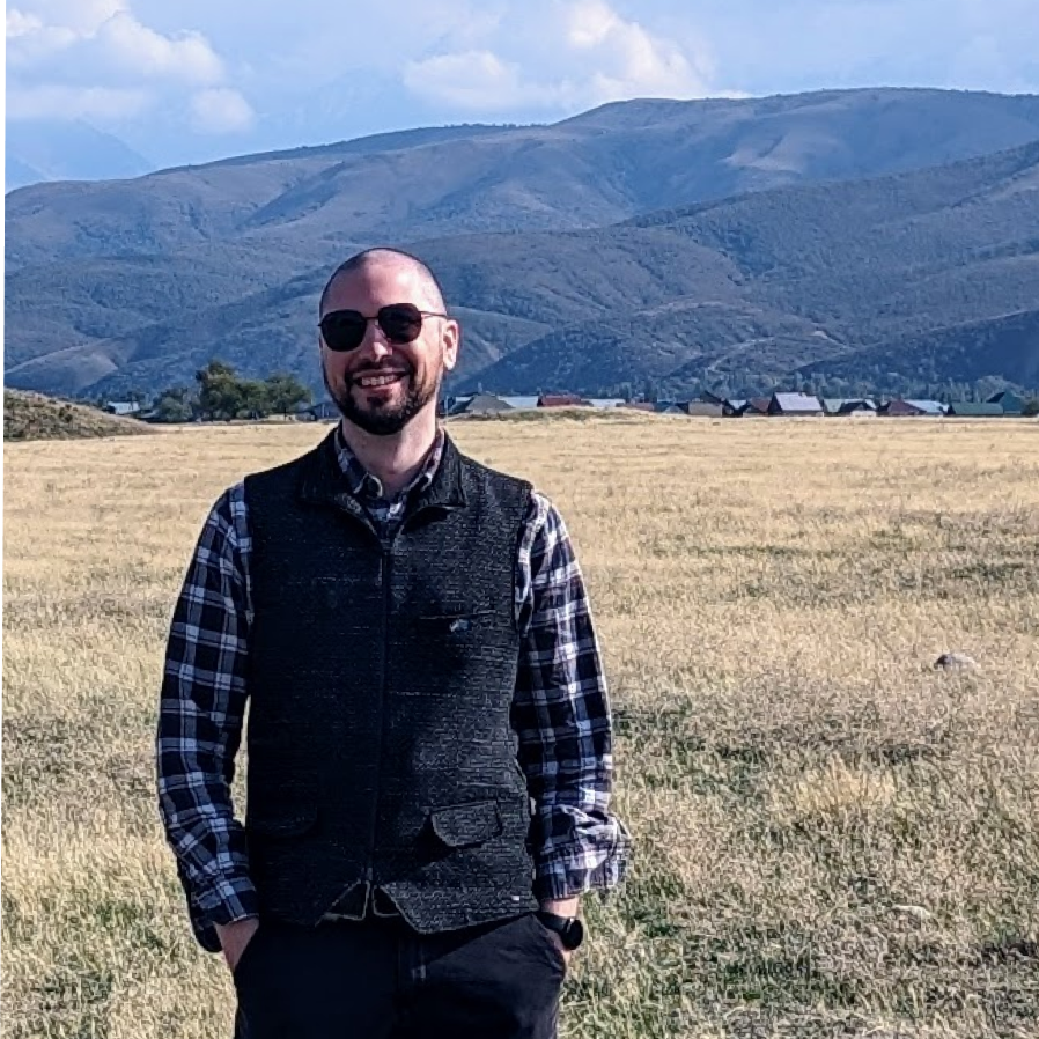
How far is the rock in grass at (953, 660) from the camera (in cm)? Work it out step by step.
Opposite edges: (934, 662), (977, 662)
Physical size ≈ 30.0 cm
Apparent size = 977 - 934 = 43 px
Focal length ≈ 1860 px
Distance from the camera = focal length * physical size / apparent size = 1860 * 30.0 / 43 = 1297.7 cm
